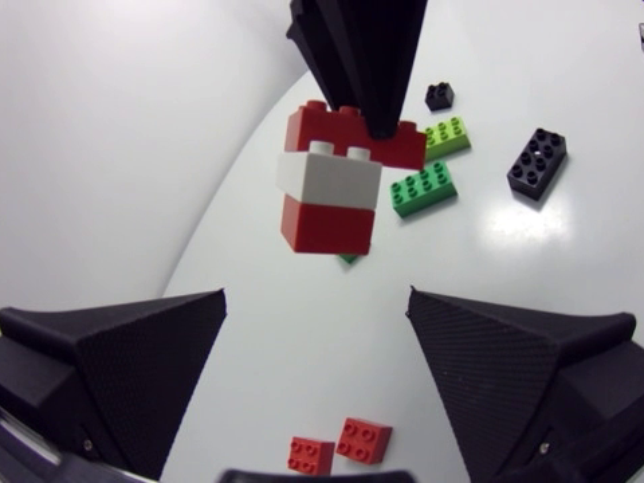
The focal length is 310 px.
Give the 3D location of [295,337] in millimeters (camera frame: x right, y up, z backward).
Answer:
(-27, -101, -310)

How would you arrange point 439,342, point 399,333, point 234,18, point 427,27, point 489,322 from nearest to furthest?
1. point 489,322
2. point 439,342
3. point 399,333
4. point 427,27
5. point 234,18

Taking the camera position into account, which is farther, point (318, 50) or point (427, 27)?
point (427, 27)

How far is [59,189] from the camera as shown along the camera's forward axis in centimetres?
45.5

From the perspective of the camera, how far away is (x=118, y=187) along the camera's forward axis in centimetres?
55.8

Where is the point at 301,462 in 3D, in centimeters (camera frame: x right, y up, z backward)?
(-1.6, -18.2, -20.3)

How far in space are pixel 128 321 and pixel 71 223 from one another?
646 millimetres

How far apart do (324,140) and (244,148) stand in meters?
0.694

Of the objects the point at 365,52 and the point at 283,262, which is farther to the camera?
the point at 283,262

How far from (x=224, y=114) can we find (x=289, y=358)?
68.3cm

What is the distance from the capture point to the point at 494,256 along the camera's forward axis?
0.214 metres

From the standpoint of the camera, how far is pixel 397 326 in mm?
243

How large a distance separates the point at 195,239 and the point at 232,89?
1.447ft

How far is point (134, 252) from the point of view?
0.590m

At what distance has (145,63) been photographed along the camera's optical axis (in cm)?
56.9

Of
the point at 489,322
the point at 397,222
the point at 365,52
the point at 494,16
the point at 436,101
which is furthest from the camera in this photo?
the point at 494,16

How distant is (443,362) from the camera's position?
8.5cm

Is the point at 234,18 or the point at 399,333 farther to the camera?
the point at 234,18

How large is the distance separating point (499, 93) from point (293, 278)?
0.336 metres

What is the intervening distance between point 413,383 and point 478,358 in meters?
0.164

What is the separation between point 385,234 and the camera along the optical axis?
11.99 inches

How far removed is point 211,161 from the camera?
28.59 inches

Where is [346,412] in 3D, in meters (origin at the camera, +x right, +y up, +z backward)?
(0.021, -0.144, -0.227)
